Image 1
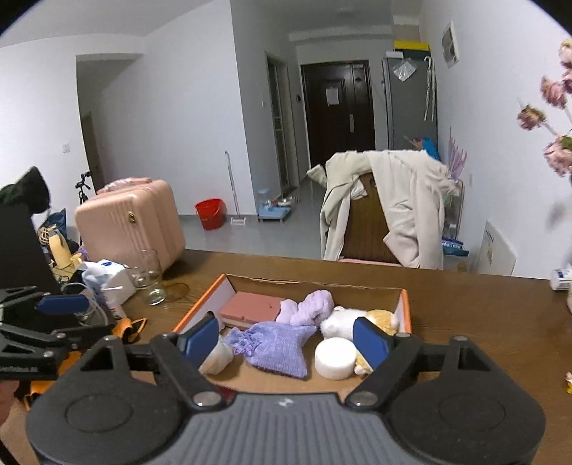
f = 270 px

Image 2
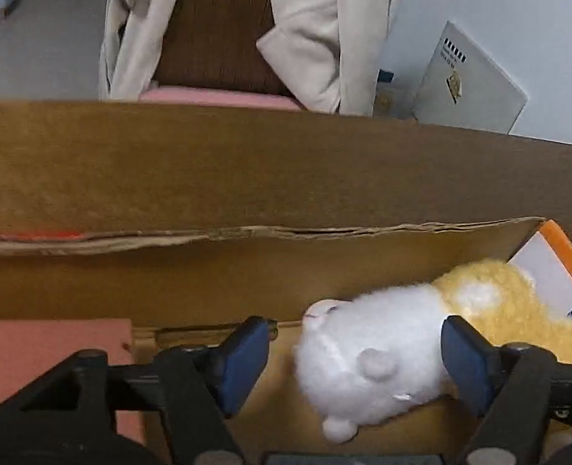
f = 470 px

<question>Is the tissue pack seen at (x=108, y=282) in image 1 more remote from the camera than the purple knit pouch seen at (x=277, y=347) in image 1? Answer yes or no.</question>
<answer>Yes</answer>
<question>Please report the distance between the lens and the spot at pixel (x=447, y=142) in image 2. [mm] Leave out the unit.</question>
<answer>385</answer>
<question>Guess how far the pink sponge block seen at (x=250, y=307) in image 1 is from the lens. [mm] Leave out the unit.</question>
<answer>457</answer>
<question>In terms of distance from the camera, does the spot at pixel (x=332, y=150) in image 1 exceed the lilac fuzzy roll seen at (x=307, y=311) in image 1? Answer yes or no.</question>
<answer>Yes</answer>
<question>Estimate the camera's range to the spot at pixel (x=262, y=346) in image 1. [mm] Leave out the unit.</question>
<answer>368</answer>
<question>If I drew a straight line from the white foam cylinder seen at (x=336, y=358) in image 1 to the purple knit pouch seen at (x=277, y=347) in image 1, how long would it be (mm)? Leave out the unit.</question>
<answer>84</answer>
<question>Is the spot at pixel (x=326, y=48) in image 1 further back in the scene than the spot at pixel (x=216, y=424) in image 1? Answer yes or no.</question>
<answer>Yes</answer>
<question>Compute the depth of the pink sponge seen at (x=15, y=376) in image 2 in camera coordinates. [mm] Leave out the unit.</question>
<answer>146</answer>
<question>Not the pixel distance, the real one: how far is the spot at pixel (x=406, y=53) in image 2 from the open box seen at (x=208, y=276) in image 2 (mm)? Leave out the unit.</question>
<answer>1448</answer>
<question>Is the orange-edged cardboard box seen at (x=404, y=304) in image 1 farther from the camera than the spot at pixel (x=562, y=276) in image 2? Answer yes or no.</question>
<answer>Yes</answer>
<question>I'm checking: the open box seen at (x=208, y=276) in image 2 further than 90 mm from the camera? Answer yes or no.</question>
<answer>Yes</answer>
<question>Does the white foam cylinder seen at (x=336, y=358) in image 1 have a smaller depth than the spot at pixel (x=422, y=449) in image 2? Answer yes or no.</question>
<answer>No</answer>
